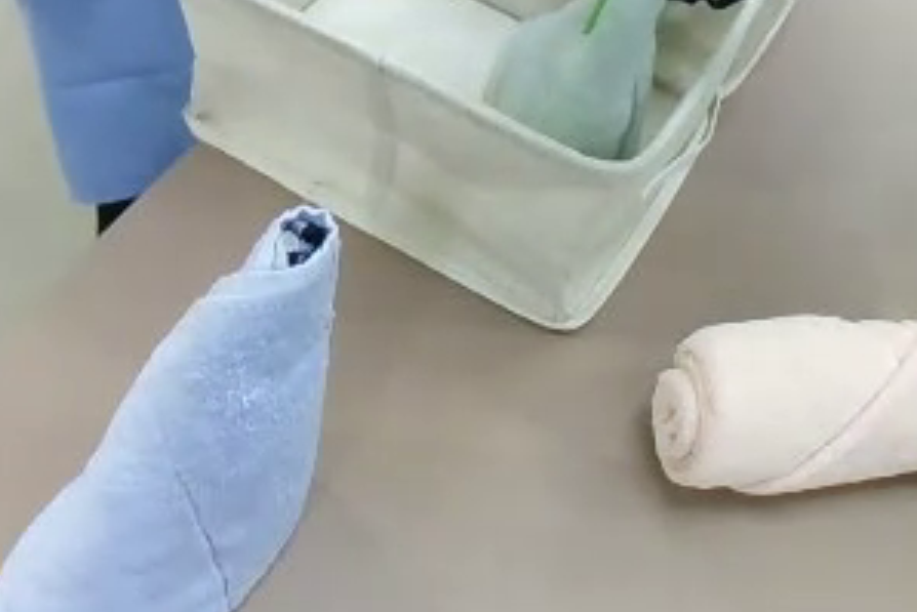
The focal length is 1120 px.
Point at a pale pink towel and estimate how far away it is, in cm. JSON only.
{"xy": [773, 404], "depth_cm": 54.1}
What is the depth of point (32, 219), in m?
1.588
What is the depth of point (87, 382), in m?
0.549
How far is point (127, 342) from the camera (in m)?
0.566
